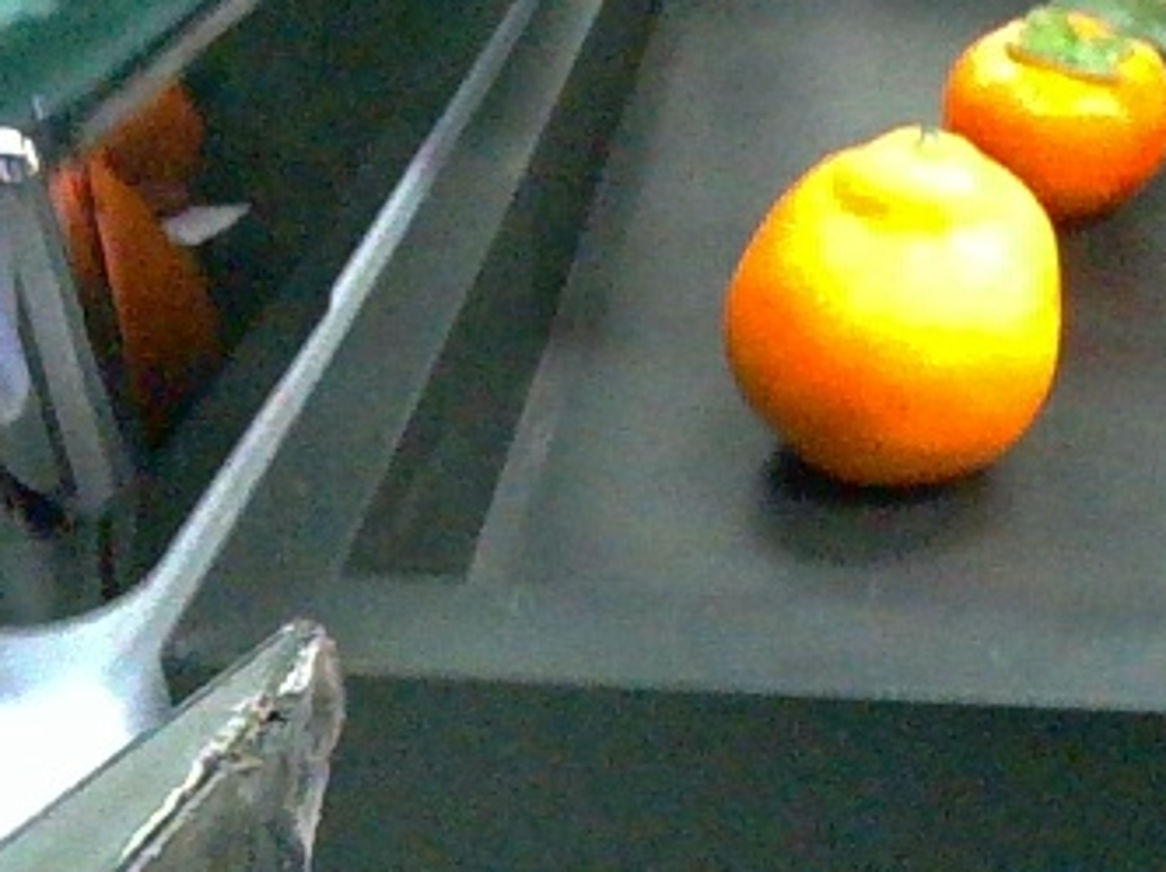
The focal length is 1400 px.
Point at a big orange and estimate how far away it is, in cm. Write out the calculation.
Location: (891, 302)
Endpoints: (783, 435), (1028, 190)
Size in pixels = √((1028 − 783)² + (435 − 190)²) = 346 px
Real size ≈ 9.2 cm
Distance = focal length × real size ÷ size in pixels = 1400 × 9.2 ÷ 346 = 37.2 cm
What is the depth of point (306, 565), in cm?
24.0
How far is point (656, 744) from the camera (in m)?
0.227
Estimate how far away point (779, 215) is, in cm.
37.2
